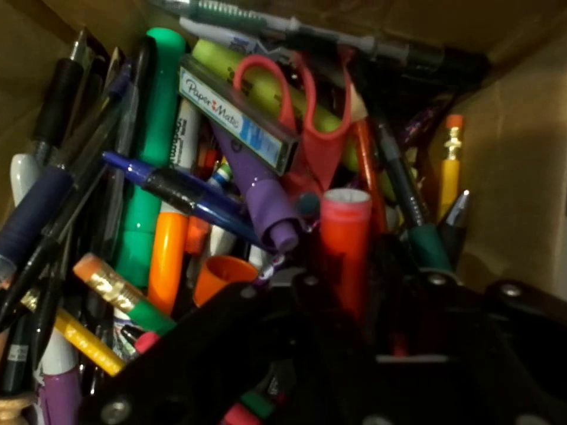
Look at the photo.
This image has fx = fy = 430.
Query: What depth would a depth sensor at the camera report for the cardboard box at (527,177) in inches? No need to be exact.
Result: Looks like 6 inches.
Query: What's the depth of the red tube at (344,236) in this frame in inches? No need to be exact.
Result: About 6 inches from the camera.
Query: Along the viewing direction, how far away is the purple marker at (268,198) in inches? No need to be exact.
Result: I'd say 7 inches.
